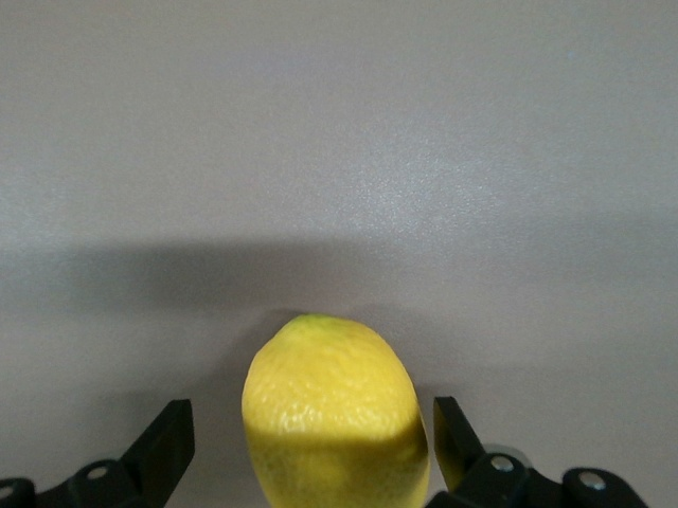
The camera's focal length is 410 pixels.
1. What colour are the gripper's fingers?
The gripper's fingers are black.
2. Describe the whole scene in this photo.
A yellow lemon sits on a plain grey surface, between two black gripper fingers at the bottom of the view. Soft shadows fall across the surface and the lower part of the lemon. The rest of the surface is empty.
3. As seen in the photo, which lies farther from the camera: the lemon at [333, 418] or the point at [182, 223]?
Farther: the point at [182, 223]
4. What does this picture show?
It shows a lemon on a plain grey surface between the two black fingers of a gripper.
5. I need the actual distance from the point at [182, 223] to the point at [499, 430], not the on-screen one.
About 164mm.
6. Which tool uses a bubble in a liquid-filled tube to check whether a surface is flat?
A spirit level
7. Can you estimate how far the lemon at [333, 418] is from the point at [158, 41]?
approx 159mm
